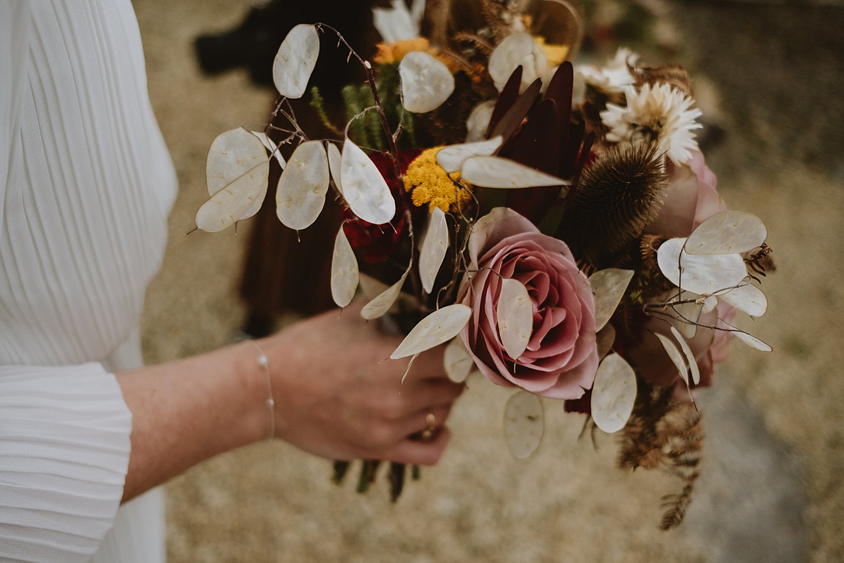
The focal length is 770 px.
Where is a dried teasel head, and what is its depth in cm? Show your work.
Pixel: (615, 201)
Edges: (576, 255), (656, 145)
Span in pixels = √((656 - 576)² + (255 - 145)²) = 136 px
Actual span ≈ 6.6 cm
Distance from the camera = focal length × actual span / span in pixels = 770 × 6.6 / 136 = 37.4 cm
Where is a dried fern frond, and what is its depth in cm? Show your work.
Pixel: (664, 445)
Edges: (650, 385), (681, 521)
Span in pixels = √((681 - 650)² + (521 - 385)²) = 139 px
Actual span ≈ 7.5 cm
Distance from the camera = focal length × actual span / span in pixels = 770 × 7.5 / 139 = 41.5 cm
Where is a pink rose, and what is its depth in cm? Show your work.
Pixel: (551, 303)
Edges: (492, 210), (565, 398)
Span in pixels = √((565 - 492)² + (398 - 210)²) = 202 px
Actual span ≈ 9.1 cm
Distance from the camera = focal length × actual span / span in pixels = 770 × 9.1 / 202 = 34.7 cm
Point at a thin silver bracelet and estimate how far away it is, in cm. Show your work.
Pixel: (269, 389)
Edges: (253, 340), (274, 437)
Span in pixels = √((274 - 253)² + (437 - 340)²) = 99 px
Actual span ≈ 5.7 cm
Distance from the camera = focal length × actual span / span in pixels = 770 × 5.7 / 99 = 44.3 cm
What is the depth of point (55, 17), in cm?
34.3
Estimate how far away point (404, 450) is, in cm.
47.6
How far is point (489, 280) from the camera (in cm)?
34.2
